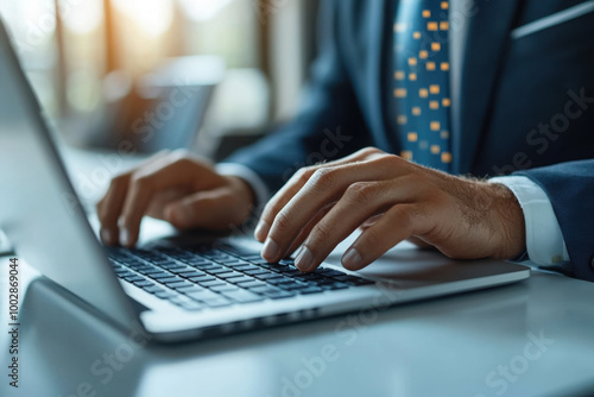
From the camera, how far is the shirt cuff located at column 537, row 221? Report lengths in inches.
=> Its depth is about 28.2 inches.
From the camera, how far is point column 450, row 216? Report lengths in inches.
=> Its depth is about 26.6 inches.
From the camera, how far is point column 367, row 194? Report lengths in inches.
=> Its depth is about 26.2 inches.
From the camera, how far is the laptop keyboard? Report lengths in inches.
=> Its depth is about 25.5 inches.
